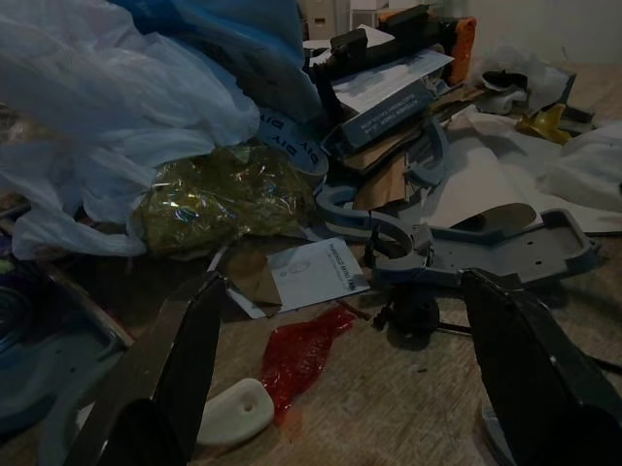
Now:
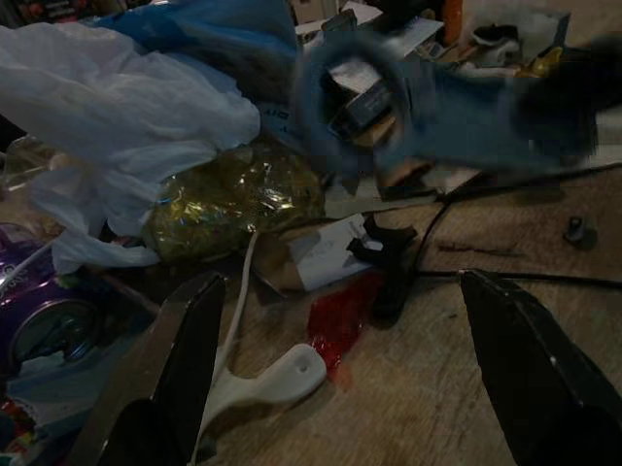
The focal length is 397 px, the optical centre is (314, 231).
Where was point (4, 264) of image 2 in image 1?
out of view
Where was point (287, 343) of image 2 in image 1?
[236, 373]
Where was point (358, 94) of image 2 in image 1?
[356, 115]
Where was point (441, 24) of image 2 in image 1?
[451, 59]
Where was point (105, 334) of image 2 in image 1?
[34, 330]
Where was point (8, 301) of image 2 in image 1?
out of view
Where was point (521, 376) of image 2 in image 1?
on the gripper
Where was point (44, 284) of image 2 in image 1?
out of view
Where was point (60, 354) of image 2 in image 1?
out of view
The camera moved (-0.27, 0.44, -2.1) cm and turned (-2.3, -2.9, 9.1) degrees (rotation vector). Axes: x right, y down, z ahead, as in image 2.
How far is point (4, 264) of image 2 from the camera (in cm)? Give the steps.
In image 1: out of view, so can't triangulate
Depth by eye ~ 25.4 cm
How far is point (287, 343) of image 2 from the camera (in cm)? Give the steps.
In image 1: (236, 373)
Lens distortion: small
With the camera's turn undone = (236, 373) rotated by (2.3, 2.9, -9.1) degrees = (279, 363)
Shift in y = 363 - 343 = 20 px
Pixels from centre = 363 - 231 = 132 px
Depth = (focal length * move down - pixels from centre * move ahead) / shift = (397 * 0.44 - 132 * (-2.1)) / 20 = (174.68 - (-277.2)) / 20 = 451.88 / 20 = 22.6 cm
